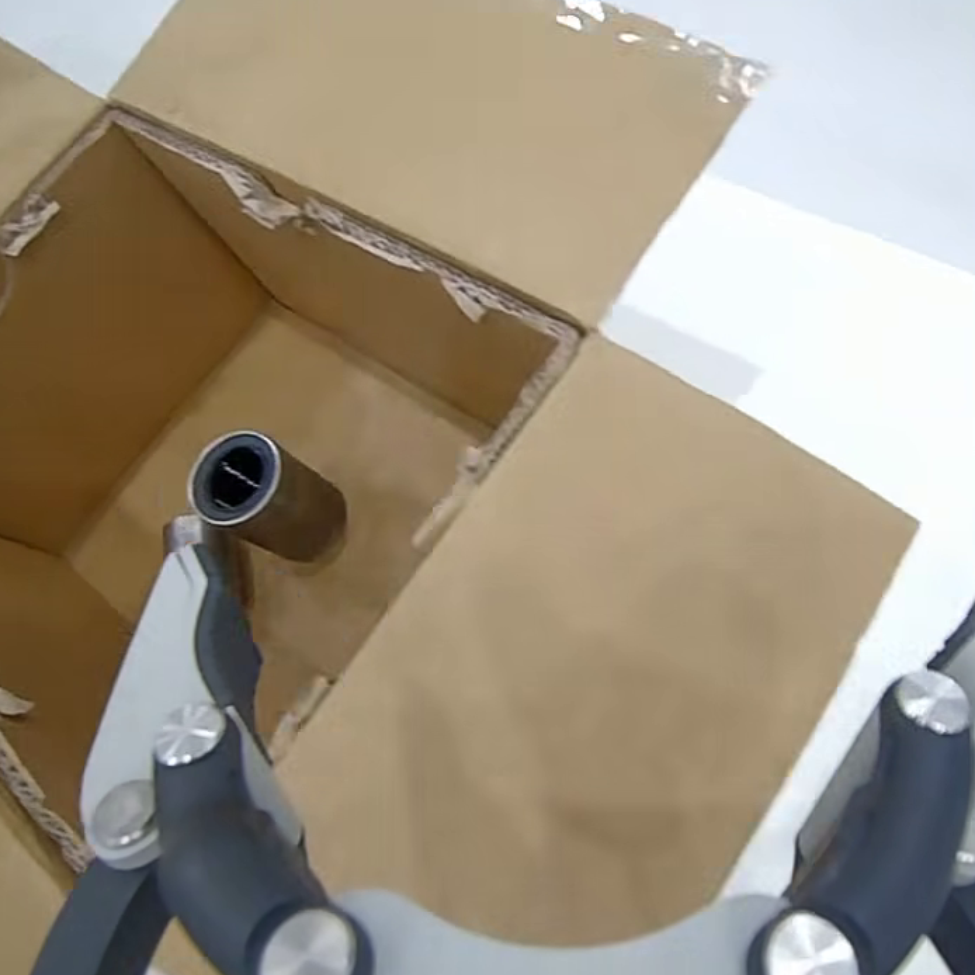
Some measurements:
the upright cylinder how wide Answer: Roughly 4.8 cm
